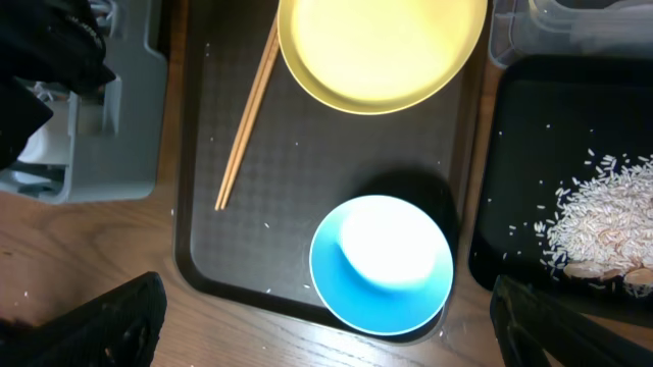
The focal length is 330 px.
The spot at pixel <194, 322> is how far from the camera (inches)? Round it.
About 16 inches.

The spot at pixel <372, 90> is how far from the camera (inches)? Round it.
About 12 inches.

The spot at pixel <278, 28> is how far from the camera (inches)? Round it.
About 13 inches.

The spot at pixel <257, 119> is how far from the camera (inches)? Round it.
About 14 inches.

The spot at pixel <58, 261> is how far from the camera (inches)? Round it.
About 18 inches.

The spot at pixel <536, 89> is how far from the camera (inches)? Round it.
About 11 inches.

